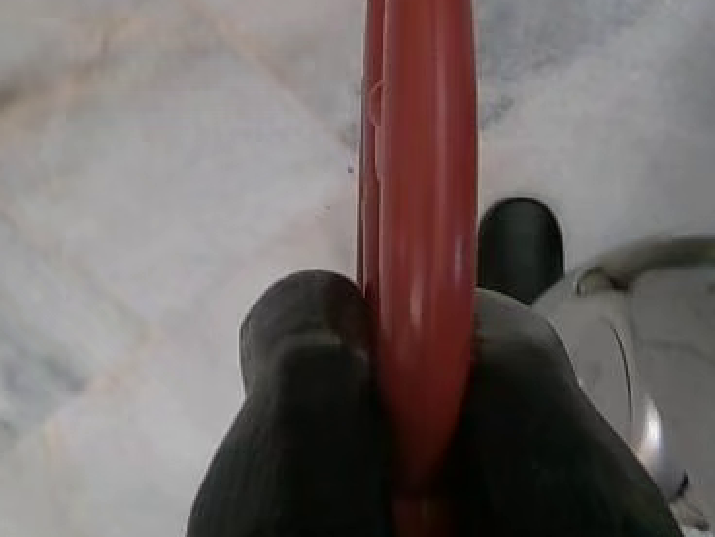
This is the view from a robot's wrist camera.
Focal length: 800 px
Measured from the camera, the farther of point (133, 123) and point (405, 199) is point (133, 123).
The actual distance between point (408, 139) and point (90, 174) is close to 64 centimeters.
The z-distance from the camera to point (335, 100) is 63 centimeters.
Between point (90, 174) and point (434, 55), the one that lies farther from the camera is point (90, 174).
